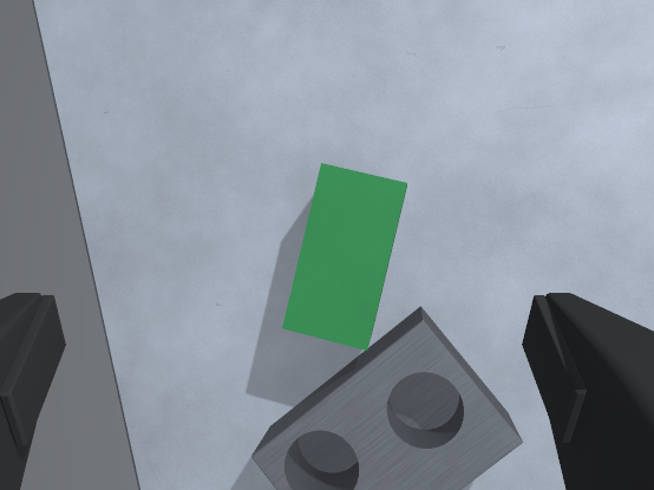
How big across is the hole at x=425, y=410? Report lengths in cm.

3.3 centimetres

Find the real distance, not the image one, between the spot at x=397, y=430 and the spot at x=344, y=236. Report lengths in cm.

8.9 centimetres

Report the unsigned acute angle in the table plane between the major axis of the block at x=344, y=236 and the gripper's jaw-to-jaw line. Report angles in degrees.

77 deg

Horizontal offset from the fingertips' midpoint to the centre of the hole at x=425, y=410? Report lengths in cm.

7.2 centimetres

